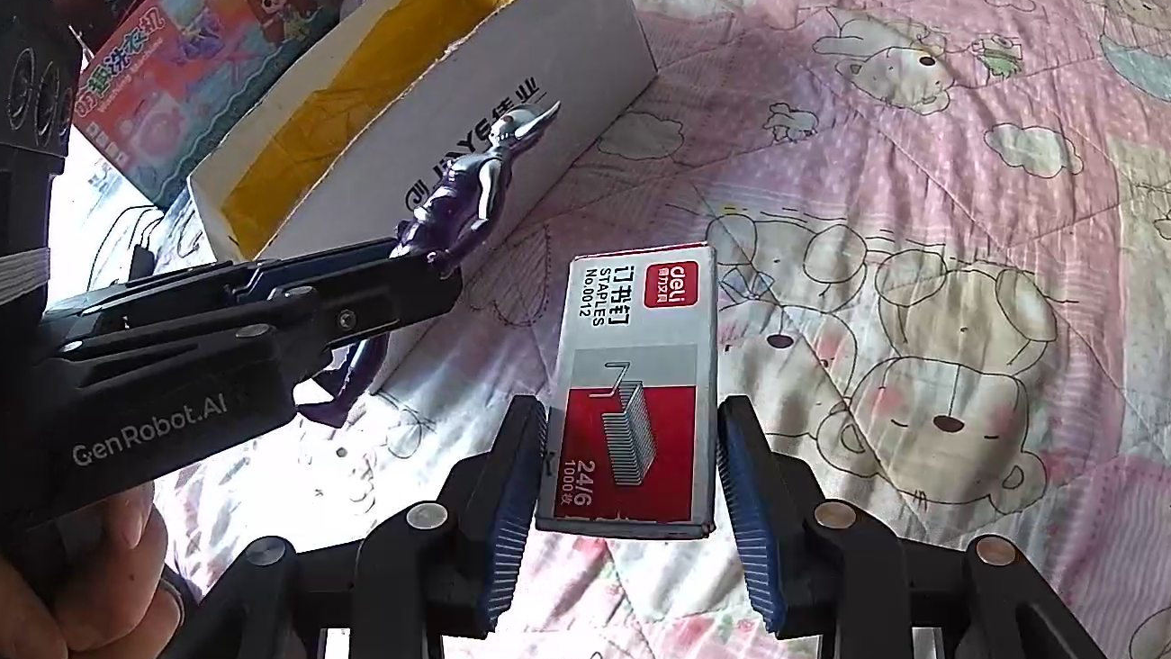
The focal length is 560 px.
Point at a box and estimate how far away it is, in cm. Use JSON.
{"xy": [631, 406], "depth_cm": 11.6}
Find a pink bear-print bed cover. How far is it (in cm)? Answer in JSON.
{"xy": [1031, 288], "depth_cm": 21.9}
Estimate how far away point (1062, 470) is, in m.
0.168
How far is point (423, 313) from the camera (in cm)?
14.2
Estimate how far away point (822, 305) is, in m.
0.255
